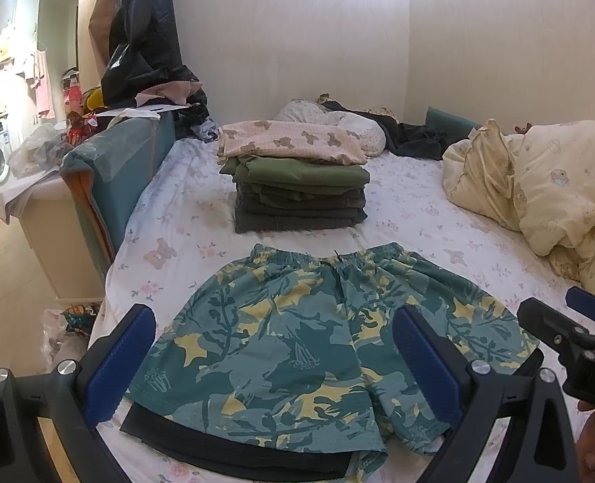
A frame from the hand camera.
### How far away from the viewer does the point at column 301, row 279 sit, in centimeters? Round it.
~45 centimeters

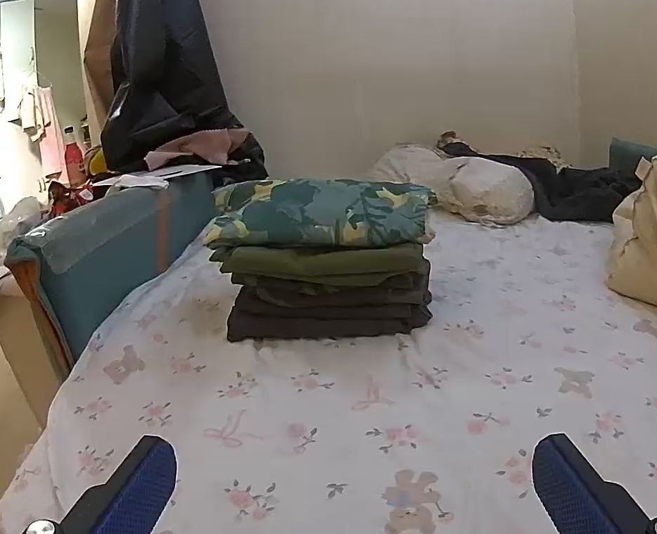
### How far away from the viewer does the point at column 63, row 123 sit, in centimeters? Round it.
~263 centimeters

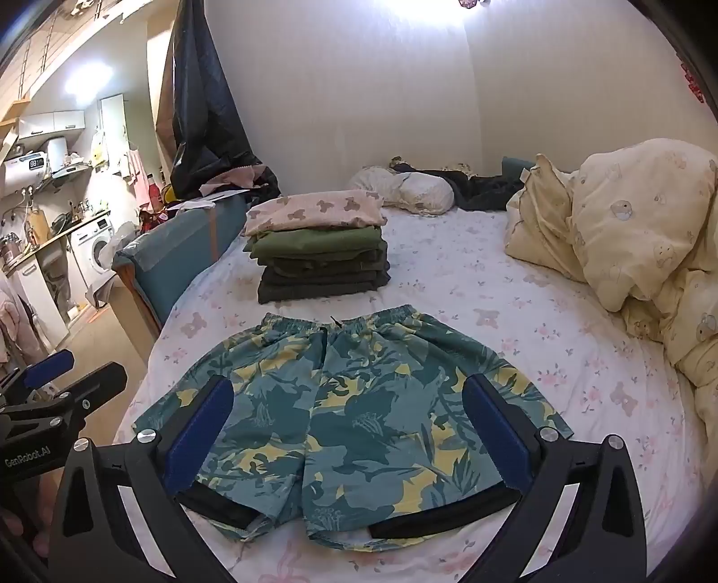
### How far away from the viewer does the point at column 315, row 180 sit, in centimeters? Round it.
~153 centimeters

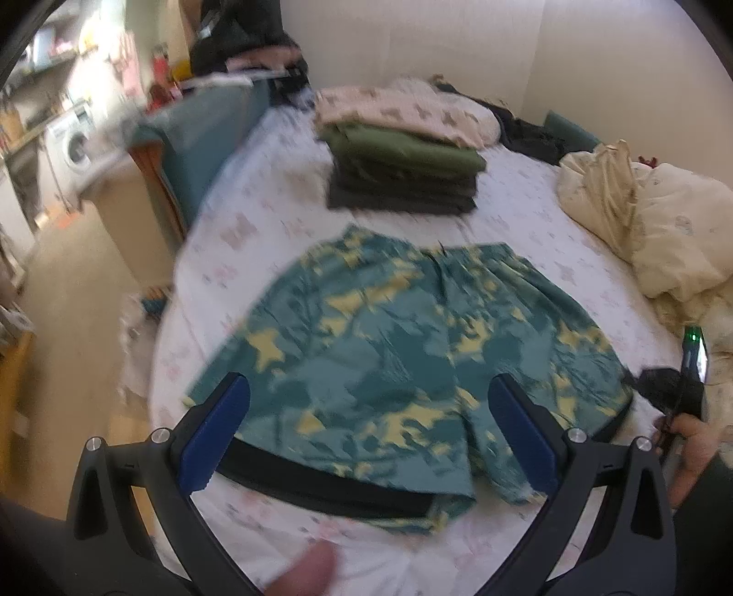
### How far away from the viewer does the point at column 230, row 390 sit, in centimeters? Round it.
~9 centimeters

